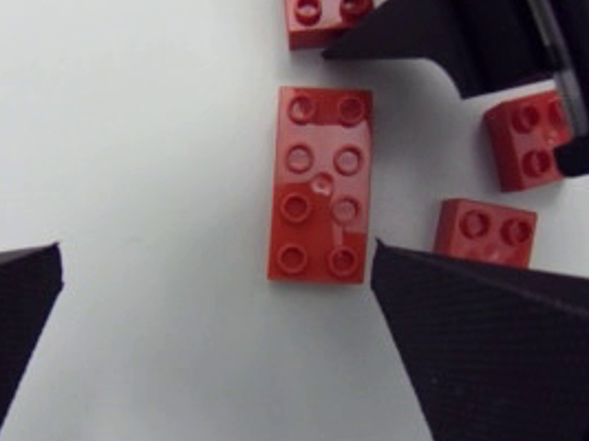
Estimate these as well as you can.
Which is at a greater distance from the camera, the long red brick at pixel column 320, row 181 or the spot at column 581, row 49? the long red brick at pixel column 320, row 181
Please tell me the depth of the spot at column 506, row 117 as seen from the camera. about 162 mm
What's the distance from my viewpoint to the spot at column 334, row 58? about 167 mm
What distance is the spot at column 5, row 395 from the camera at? about 81 mm
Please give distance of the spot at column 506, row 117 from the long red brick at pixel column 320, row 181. about 69 mm
